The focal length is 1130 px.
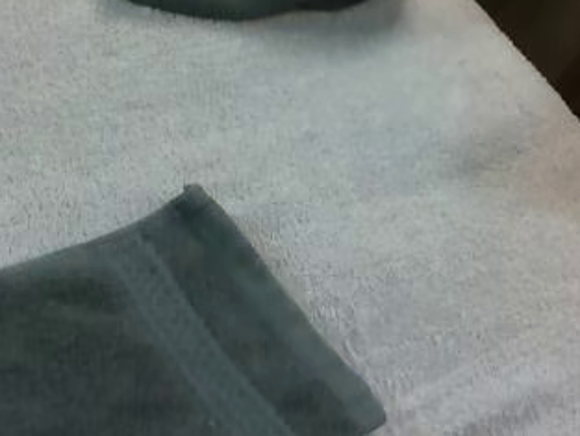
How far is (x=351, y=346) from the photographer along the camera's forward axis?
511 mm

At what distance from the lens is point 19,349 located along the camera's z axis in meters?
0.431

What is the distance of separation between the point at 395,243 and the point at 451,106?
12.4 centimetres

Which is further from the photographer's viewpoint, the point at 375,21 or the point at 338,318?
the point at 375,21

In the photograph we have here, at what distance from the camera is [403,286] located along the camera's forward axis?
0.547 meters

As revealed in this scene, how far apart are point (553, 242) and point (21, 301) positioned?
0.994ft

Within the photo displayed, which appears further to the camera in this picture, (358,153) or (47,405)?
(358,153)

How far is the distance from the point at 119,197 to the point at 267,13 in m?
0.177

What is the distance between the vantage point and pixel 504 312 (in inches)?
22.24

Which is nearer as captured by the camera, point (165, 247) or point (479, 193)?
point (165, 247)

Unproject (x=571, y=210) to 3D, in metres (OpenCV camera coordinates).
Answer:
(0.157, -0.004, 0.638)

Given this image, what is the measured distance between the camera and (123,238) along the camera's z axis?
0.484 meters

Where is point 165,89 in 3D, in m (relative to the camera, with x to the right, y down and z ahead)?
(-0.062, -0.064, 0.565)

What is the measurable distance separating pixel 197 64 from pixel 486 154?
0.172 metres

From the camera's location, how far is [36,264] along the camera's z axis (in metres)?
0.458

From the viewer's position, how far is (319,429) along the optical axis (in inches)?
18.45

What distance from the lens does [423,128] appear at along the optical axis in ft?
2.065

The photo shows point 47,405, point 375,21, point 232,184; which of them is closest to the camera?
point 47,405

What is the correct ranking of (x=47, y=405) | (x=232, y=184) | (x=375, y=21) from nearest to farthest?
(x=47, y=405), (x=232, y=184), (x=375, y=21)

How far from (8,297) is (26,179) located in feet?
0.234

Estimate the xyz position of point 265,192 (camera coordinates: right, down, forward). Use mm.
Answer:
(-12, -13, 550)

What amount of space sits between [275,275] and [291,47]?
166mm

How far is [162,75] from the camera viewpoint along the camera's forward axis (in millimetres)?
571
